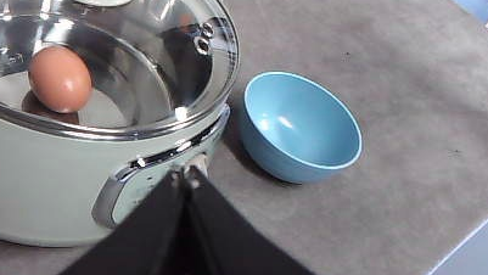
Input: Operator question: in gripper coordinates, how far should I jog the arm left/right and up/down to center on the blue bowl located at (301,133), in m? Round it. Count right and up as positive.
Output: (0.12, -0.18)
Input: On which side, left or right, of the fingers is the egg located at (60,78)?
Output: left
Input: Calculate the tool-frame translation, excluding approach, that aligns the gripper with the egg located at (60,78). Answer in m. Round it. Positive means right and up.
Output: (-0.09, -0.08)
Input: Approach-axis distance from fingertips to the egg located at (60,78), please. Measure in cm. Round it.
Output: 27
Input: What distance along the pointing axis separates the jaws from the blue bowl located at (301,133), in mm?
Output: 377
